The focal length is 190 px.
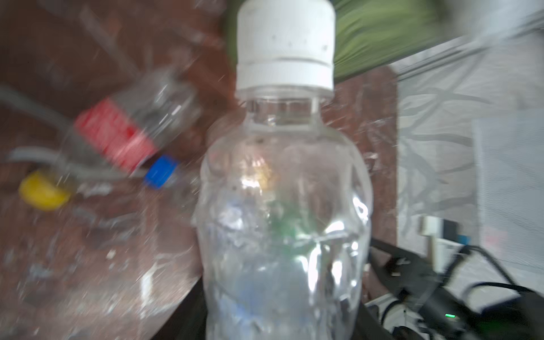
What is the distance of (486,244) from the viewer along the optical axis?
465 millimetres

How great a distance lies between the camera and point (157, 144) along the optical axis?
0.193 meters

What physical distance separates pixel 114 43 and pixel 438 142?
33.99 inches

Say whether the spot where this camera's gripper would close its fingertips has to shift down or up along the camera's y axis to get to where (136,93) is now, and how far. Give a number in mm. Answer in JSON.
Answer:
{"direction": "up", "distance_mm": 117}

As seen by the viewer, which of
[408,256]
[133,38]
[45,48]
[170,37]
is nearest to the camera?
[45,48]

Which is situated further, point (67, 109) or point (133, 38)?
point (133, 38)

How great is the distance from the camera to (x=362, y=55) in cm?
20.0

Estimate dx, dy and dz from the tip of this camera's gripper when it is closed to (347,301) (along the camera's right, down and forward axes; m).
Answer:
(0.028, -0.007, -0.026)

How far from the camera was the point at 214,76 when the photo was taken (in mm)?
284

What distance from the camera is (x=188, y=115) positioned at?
0.673ft

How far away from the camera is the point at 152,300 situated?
223 millimetres

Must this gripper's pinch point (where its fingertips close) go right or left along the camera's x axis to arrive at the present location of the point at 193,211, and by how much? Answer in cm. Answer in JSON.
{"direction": "left", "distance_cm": 10.3}

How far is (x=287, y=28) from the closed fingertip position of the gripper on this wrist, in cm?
9.7

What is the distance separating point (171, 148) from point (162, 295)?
6.61 inches

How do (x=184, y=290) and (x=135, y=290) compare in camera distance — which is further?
(x=184, y=290)

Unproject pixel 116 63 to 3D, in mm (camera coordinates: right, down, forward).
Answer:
(-175, -111, 215)

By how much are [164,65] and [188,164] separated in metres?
0.121

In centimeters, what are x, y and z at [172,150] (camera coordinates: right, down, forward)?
(-12.6, -2.3, 24.5)

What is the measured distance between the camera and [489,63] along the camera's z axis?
579 mm

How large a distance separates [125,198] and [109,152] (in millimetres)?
70

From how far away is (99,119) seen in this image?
0.535 feet

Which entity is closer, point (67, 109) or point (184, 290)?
point (67, 109)

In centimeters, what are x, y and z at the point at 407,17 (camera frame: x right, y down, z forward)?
(11.0, -11.5, 15.4)

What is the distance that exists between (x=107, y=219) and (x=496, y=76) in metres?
0.965

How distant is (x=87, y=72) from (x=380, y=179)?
0.670 meters

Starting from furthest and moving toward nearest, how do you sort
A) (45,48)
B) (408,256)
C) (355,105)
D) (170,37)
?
1. (355,105)
2. (408,256)
3. (170,37)
4. (45,48)

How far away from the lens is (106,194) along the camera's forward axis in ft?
0.669
